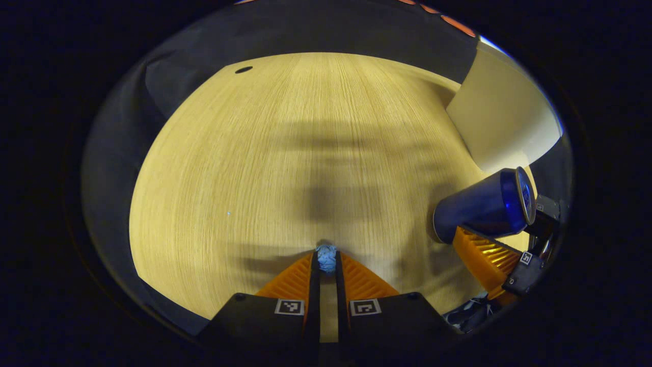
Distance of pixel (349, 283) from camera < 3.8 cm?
No

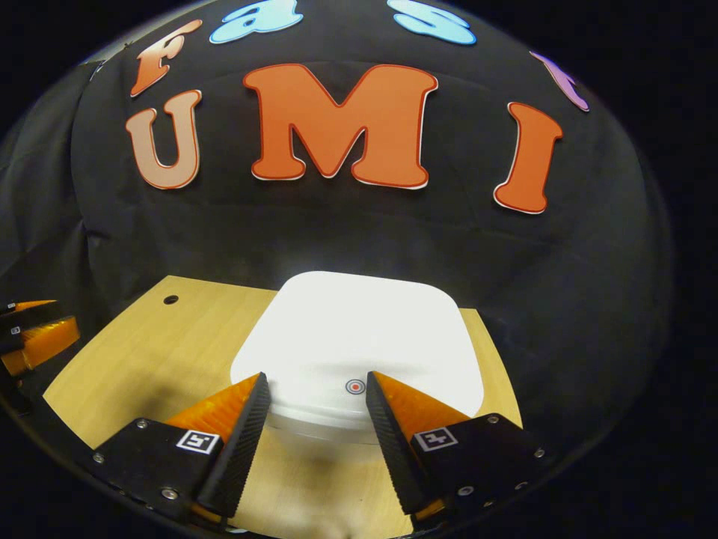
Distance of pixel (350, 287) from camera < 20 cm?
No

